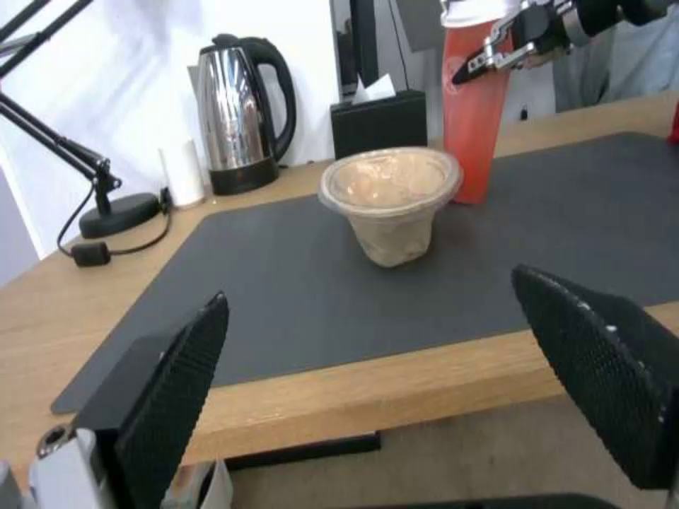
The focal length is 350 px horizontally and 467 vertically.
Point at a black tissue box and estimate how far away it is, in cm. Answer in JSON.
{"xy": [387, 122], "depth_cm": 71.9}
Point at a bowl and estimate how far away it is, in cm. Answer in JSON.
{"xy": [390, 191], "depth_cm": 44.4}
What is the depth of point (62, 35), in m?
0.762
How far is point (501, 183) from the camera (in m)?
0.504
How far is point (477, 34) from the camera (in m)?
0.386
